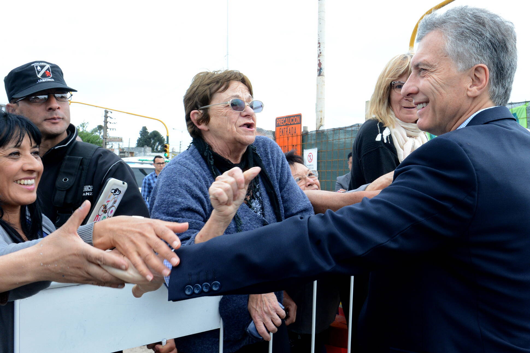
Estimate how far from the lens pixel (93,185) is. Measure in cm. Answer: 161.2 centimetres.
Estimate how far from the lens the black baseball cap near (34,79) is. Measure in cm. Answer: 170.9 centimetres.
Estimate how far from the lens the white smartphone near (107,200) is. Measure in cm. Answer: 123.8 centimetres.
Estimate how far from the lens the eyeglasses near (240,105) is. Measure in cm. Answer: 143.8 centimetres.
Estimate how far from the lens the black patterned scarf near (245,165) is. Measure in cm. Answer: 144.3 centimetres.
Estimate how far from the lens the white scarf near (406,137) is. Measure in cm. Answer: 156.6 centimetres.
